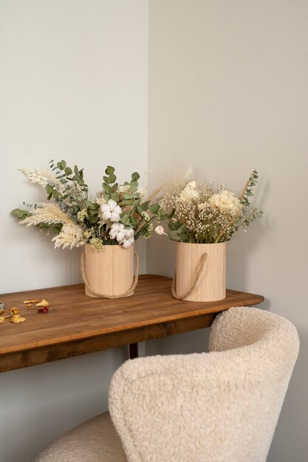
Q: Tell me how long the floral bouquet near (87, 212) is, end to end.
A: 0.45 metres, roughly.
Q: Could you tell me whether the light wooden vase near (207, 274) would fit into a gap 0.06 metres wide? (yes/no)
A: No
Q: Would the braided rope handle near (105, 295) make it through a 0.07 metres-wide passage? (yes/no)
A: No
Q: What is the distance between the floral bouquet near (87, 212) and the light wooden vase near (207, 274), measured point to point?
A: Estimated: 0.43 metres.
